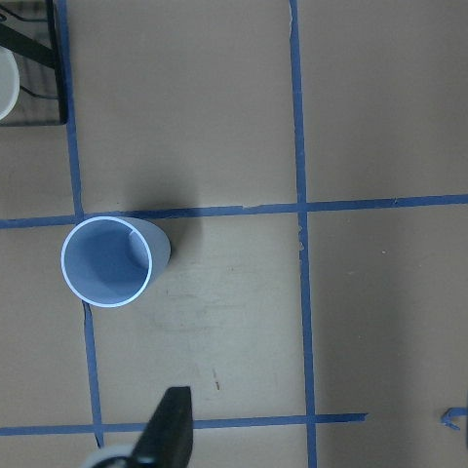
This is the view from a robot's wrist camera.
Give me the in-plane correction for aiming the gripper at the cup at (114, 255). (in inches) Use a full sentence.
Depth aside, aligning with the cup at (114, 255) needs a move of 7.9in left and 0.0in up.

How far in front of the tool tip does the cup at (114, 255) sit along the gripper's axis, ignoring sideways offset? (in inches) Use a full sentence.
In the pointing direction, the distance still to close between the jaws and the cup at (114, 255) is 12.4in.

